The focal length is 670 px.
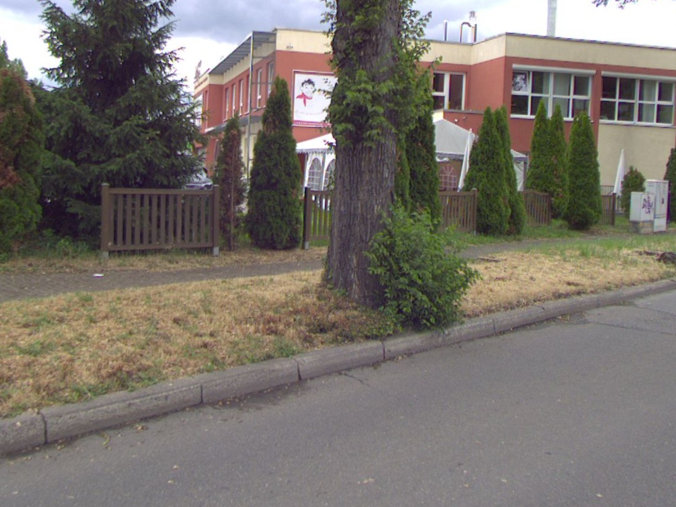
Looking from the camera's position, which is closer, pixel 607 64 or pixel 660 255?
pixel 660 255

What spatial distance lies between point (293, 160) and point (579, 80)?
21728mm

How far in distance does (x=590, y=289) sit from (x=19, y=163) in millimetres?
8163

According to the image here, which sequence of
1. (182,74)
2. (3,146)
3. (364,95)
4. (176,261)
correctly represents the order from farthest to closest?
1. (182,74)
2. (176,261)
3. (3,146)
4. (364,95)

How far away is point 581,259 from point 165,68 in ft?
25.5

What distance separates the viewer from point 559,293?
9.10m

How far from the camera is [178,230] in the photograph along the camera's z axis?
34.1ft

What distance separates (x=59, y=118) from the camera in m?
10.2

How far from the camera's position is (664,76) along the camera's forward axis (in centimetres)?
2957

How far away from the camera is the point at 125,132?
10.2m

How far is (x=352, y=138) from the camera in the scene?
6.53m

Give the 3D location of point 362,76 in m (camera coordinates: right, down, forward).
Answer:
(0.23, -1.61, 6.28)

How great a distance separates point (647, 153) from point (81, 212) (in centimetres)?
2588

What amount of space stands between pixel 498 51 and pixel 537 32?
161cm

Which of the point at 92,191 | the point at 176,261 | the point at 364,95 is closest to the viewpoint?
the point at 364,95

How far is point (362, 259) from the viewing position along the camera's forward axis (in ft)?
21.8

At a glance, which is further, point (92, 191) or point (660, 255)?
point (660, 255)

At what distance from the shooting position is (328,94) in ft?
21.4

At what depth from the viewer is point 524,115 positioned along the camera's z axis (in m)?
27.4

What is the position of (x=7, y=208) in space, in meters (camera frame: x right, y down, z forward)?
(-4.57, -0.58, 8.76)

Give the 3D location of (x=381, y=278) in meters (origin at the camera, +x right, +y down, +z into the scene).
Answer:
(0.41, 0.22, 6.70)

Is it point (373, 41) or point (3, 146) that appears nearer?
point (373, 41)

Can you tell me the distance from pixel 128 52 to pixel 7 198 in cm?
389
